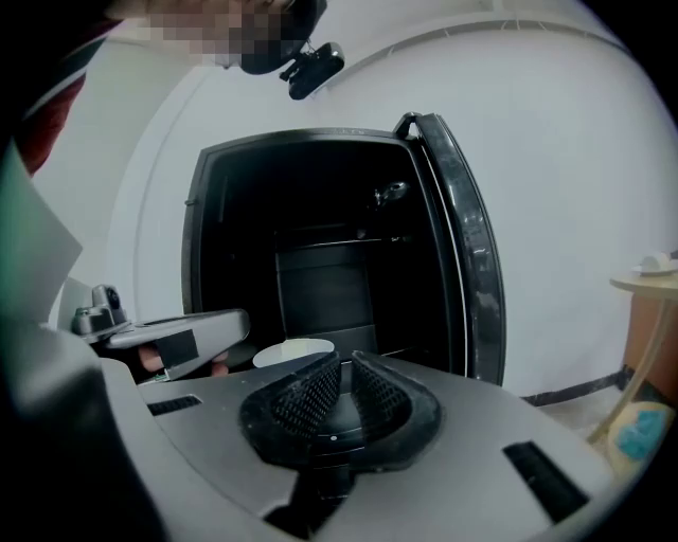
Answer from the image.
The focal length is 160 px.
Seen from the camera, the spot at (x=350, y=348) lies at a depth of 48 cm.
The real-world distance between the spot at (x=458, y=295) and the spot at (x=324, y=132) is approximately 35 cm.
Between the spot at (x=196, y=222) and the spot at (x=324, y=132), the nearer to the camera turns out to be the spot at (x=196, y=222).
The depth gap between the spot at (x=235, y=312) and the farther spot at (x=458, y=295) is 10 cm.
